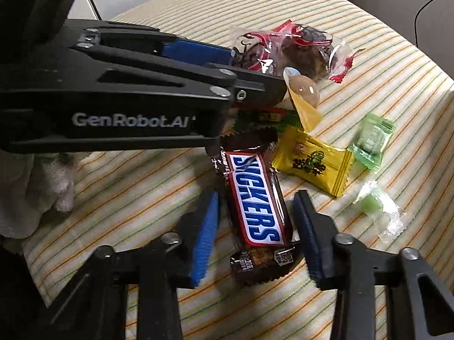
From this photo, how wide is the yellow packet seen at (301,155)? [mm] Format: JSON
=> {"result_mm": 23}
